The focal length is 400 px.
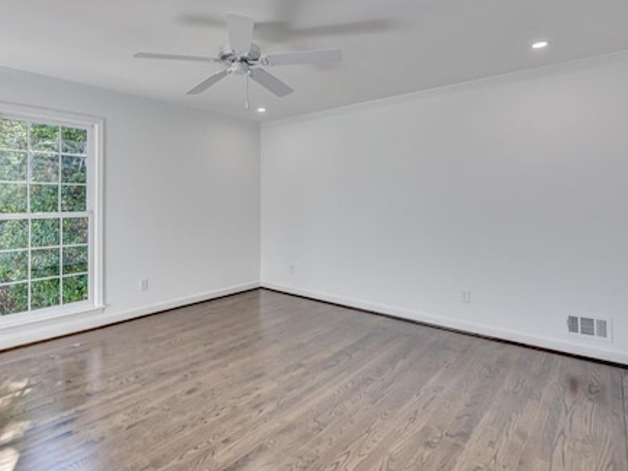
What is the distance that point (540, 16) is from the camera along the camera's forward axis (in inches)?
106

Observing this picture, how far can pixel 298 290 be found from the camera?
5.72 m

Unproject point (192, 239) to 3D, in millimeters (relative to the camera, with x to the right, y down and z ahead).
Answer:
(-1612, 49, 5057)

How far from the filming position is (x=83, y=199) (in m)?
4.01

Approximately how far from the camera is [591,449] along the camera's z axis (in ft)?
8.11

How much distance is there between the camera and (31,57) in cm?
296

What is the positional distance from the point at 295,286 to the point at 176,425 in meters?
3.40

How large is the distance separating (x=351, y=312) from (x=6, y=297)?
367cm

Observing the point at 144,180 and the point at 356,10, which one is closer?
the point at 356,10

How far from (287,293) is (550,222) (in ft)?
10.8

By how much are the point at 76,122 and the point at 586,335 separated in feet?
17.0

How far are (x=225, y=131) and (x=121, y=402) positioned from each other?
378cm

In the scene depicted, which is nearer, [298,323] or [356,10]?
[356,10]

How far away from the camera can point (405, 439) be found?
8.07 feet

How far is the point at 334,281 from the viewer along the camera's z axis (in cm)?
535

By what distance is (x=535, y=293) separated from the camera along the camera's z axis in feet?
13.1

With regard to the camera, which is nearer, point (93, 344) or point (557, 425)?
point (557, 425)

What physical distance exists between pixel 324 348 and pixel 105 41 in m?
3.16

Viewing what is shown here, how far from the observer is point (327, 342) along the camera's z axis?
3925mm

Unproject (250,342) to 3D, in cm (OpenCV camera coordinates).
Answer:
(-63, 101, 384)

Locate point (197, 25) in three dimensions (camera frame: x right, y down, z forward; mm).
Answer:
(-791, -1427, 2521)

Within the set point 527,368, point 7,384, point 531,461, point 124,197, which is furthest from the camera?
point 124,197

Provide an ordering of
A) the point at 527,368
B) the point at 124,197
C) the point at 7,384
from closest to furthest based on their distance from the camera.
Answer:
1. the point at 7,384
2. the point at 527,368
3. the point at 124,197
